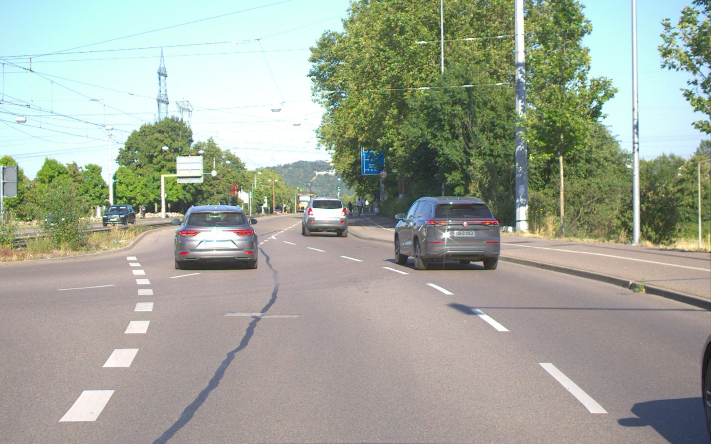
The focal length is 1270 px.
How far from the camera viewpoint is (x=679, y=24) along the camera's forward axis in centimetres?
3172

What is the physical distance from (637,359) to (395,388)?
298 centimetres

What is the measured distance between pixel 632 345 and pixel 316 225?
40.9m

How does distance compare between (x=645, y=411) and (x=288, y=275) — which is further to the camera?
(x=288, y=275)

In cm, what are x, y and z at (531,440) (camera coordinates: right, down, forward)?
(116, 144, 825)

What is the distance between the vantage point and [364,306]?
18518 mm

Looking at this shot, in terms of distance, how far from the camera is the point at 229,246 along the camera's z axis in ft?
88.4

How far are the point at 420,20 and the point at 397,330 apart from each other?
177 ft

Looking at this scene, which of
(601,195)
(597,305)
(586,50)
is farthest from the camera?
(601,195)

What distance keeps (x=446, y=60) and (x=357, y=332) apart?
5017 centimetres

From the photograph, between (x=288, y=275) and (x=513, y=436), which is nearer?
(x=513, y=436)

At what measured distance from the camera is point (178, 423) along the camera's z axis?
8855 mm

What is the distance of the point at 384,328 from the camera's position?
15.3 metres

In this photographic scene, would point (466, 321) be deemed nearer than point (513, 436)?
No

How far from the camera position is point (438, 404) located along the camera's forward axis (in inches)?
384

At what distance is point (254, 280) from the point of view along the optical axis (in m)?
24.5

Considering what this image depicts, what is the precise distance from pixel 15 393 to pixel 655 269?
17349 mm

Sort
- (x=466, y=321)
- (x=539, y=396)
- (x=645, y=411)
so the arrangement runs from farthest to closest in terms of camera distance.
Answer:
(x=466, y=321) > (x=539, y=396) > (x=645, y=411)

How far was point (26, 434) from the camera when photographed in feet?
27.7

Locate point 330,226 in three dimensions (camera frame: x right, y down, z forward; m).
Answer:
(-0.95, 0.39, 53.62)

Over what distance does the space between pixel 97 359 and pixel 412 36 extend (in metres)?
51.0

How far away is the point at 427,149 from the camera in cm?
6719

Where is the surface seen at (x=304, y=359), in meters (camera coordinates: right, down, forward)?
(-0.49, 1.41, 12.68)
